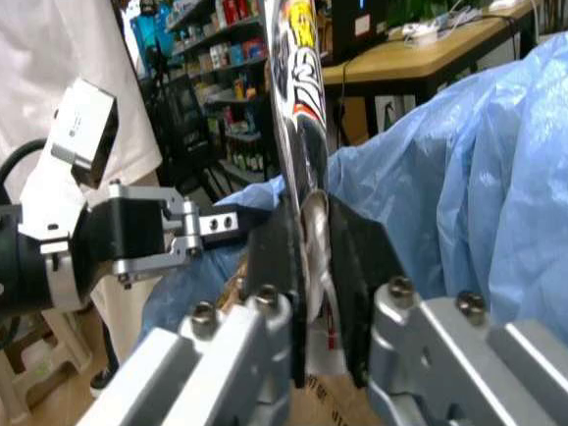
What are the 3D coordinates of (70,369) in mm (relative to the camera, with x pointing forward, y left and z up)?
(1660, 1145, -628)

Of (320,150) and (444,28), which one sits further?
(444,28)

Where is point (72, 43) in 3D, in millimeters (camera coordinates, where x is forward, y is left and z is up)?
(588, 399, 239)

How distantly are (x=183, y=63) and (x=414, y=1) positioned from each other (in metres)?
2.416

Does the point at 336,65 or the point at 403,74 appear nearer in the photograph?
the point at 403,74

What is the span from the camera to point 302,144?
136mm

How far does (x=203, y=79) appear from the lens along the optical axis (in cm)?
342.5

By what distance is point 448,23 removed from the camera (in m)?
1.311

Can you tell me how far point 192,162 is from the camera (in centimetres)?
269.1

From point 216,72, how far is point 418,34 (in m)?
2.205

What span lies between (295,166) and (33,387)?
2013 millimetres

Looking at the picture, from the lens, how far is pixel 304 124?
0.449 ft

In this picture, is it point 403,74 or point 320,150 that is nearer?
point 320,150

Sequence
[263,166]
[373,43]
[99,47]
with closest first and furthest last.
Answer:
1. [99,47]
2. [373,43]
3. [263,166]

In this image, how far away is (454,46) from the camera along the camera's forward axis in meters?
1.049

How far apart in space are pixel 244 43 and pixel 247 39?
5.3cm

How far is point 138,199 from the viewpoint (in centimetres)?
23.1

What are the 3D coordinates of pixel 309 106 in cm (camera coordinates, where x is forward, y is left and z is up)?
(13.7, -1.1, 3.4)

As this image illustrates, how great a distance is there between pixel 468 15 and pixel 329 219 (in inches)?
56.81

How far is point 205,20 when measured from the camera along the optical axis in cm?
301.6

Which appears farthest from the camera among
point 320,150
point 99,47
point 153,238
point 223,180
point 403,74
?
point 223,180

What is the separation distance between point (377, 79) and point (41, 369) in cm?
185.3

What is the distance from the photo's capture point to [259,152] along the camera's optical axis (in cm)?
251.3
